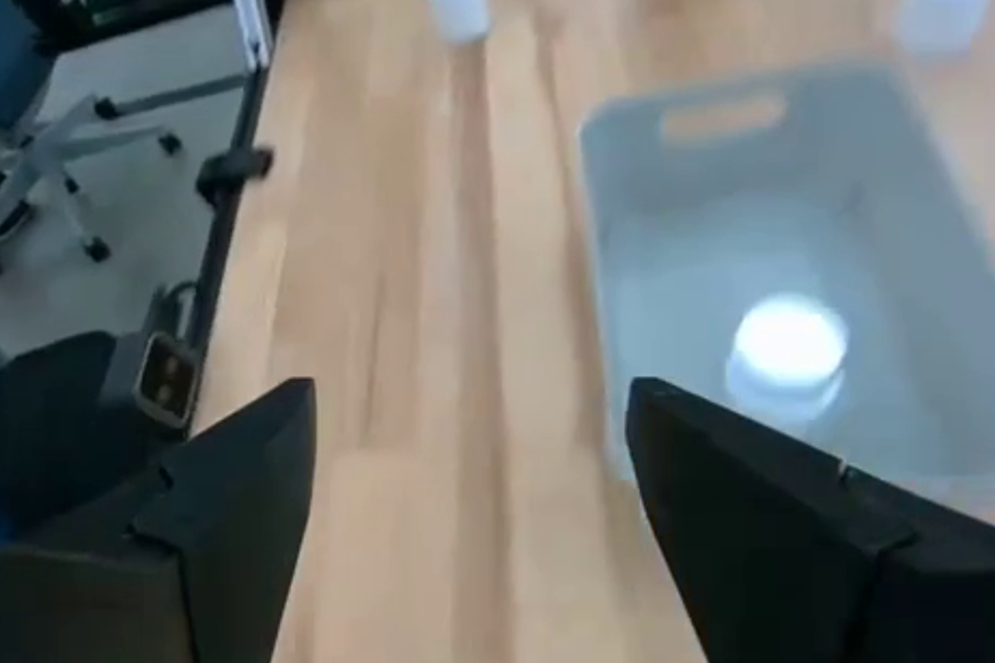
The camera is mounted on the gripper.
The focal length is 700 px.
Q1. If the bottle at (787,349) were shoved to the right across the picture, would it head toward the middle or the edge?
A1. The edge

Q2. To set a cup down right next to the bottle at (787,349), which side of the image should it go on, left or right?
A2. Right

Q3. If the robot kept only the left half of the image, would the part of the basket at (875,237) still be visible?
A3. No

